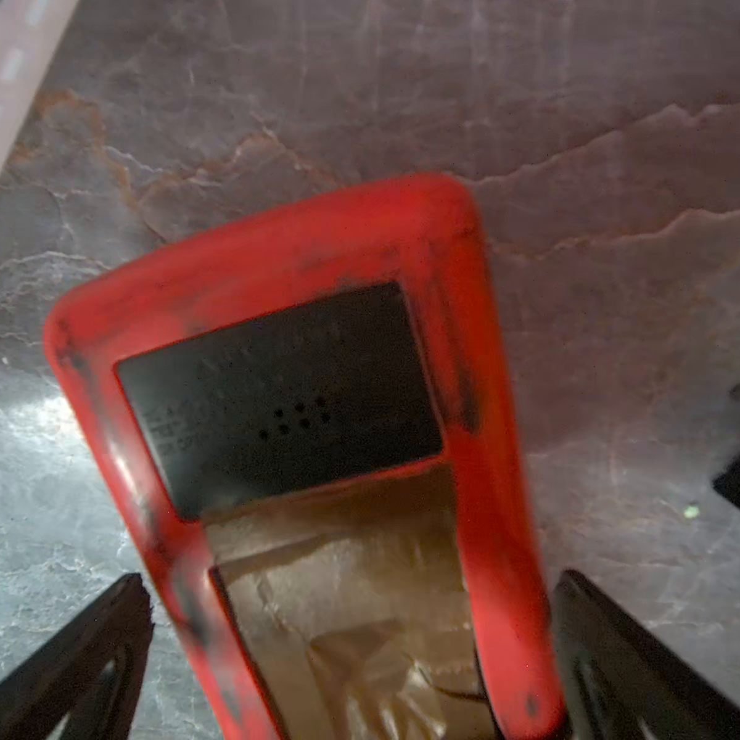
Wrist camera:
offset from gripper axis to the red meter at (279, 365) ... 1 centimetre to the left, 5 centimetres up.
